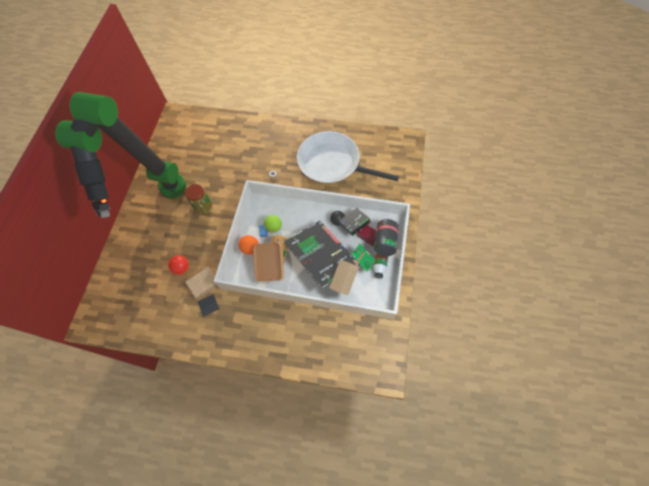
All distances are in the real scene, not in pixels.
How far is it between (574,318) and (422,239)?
0.844 metres

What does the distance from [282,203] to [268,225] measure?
0.141 meters

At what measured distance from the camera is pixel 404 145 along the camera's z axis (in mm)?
1614

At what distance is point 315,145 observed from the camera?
1.620 metres

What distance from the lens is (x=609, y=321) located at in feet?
6.592

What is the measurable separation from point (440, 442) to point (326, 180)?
1282mm

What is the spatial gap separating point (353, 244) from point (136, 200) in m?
0.853

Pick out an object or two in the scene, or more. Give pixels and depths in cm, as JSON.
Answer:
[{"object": "box", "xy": [354, 222], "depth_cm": 139.6}, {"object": "book", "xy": [318, 252], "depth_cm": 134.7}, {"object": "bottle", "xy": [379, 265], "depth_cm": 135.0}]

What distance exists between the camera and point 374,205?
57.23 inches

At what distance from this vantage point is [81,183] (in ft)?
3.767

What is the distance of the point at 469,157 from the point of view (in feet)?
8.043

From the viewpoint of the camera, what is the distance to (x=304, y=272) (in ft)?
4.589

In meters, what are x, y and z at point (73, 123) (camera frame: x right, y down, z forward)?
(-0.684, -0.328, 1.097)

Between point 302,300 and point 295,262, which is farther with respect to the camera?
point 295,262

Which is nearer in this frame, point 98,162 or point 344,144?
point 98,162

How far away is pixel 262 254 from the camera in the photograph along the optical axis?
1354 mm

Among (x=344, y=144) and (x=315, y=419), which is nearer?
(x=344, y=144)

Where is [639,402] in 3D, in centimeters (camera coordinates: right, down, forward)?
(144.9, 73.5, 185.1)
